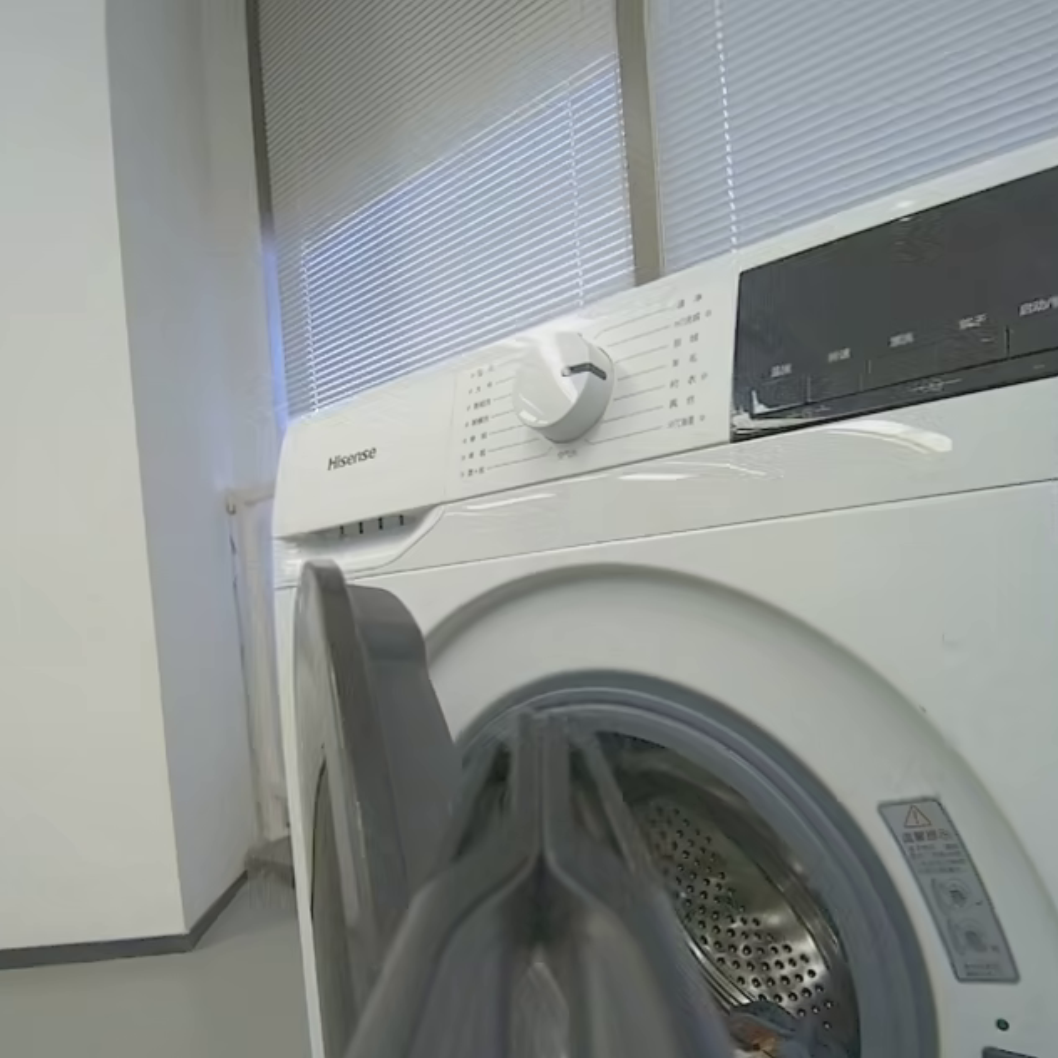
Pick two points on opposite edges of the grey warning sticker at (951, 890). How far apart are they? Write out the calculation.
Physical size ≈ 7.7 cm
Edges: (910, 800), (993, 982)
Size in the image = √((993 − 910)² + (982 − 800)²) = 200 px
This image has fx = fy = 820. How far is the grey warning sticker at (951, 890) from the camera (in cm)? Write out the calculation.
Depth = focal length × physical size ÷ size in the image = 820 × 7.7 ÷ 200 = 31.6 cm
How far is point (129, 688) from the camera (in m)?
1.43
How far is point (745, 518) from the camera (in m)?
0.37
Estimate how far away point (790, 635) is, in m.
0.36
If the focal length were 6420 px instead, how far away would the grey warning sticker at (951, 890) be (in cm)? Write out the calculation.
Depth = focal length × physical size ÷ size in the image = 6420 × 7.7 ÷ 200 = 247.2 cm
